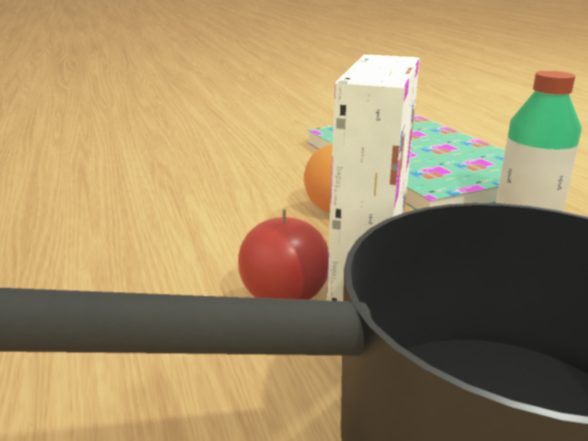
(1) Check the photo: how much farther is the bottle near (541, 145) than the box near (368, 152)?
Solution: 15.2 cm
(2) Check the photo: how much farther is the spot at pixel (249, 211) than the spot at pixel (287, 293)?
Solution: 16.9 cm
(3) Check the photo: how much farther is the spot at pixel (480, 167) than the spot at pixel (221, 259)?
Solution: 14.4 cm
